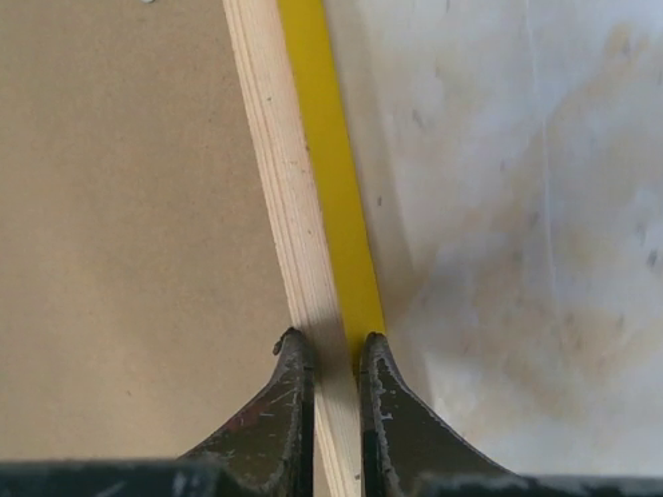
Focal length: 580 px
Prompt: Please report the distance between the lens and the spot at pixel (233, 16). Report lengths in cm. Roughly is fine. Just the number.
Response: 15

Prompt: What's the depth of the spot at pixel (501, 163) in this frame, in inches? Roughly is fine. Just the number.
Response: 5

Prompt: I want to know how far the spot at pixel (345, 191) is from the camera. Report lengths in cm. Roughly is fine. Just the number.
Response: 15

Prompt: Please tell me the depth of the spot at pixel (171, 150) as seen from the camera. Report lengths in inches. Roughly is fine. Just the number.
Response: 7

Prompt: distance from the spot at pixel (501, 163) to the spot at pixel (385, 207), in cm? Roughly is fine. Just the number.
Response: 3

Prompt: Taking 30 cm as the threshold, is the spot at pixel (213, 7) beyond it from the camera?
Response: No.

